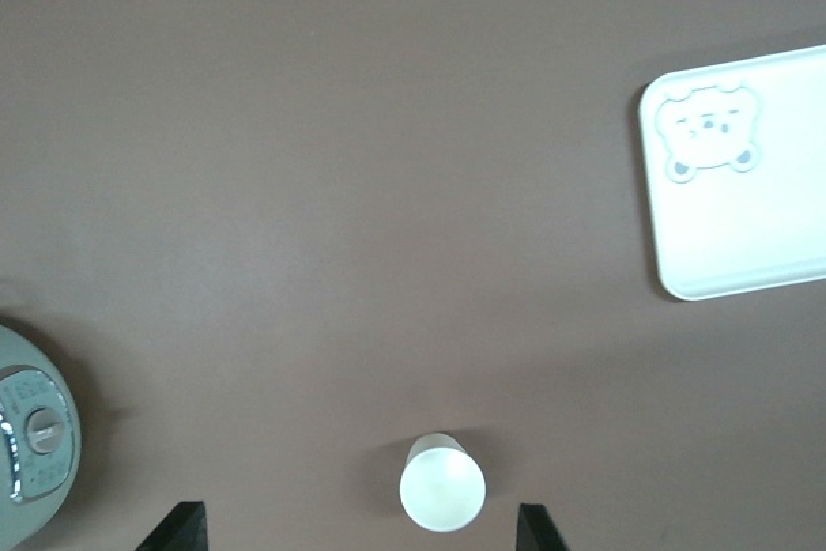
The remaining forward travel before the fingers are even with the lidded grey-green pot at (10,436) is 272 millimeters.
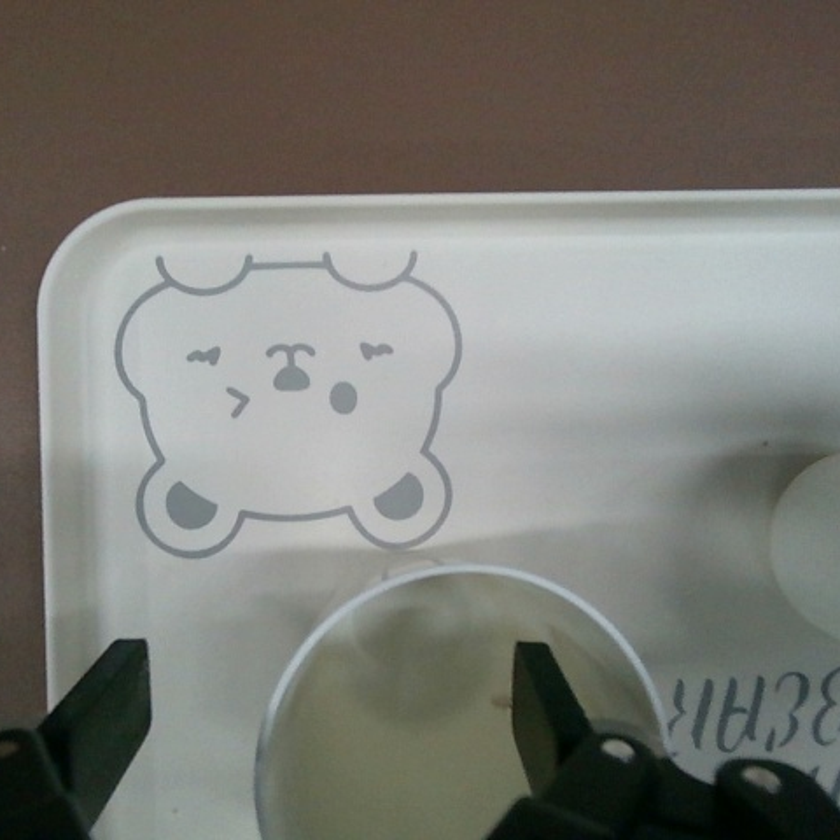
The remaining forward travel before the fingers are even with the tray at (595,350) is 53 millimeters.
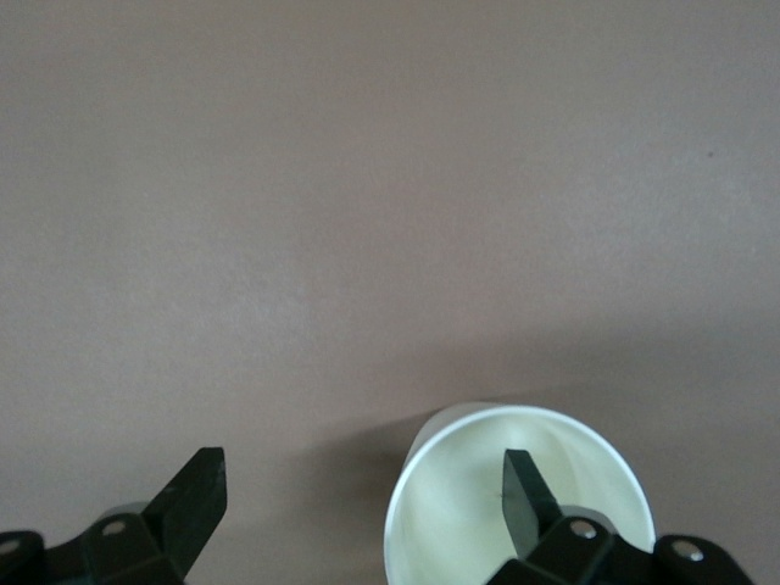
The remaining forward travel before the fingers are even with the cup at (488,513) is 42 millimeters.
